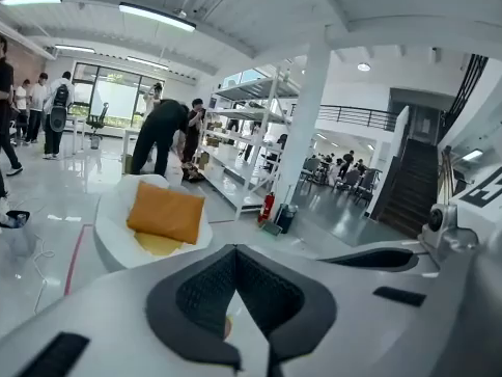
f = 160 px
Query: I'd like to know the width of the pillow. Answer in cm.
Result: 35 centimetres
